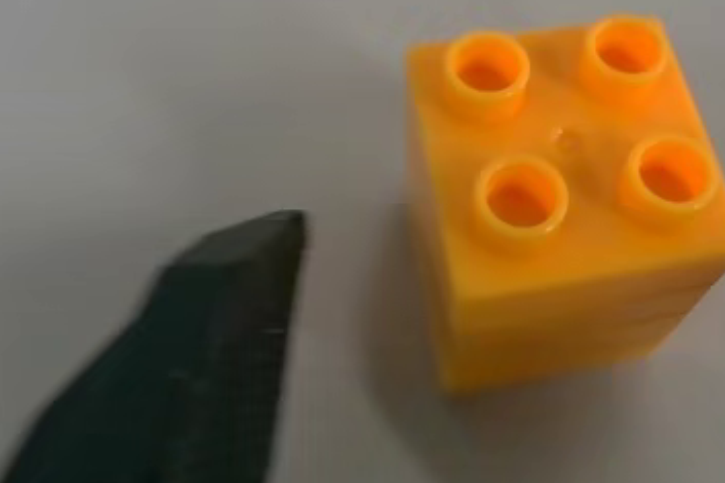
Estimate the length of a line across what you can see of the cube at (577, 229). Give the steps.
Physical size ≈ 4.5 cm
Endpoints: (538, 31), (604, 362)
Apparent size = √((604 - 538)² + (362 - 31)²) = 338 px
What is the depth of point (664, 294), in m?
0.097
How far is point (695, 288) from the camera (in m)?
0.098
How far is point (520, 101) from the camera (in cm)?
9.8
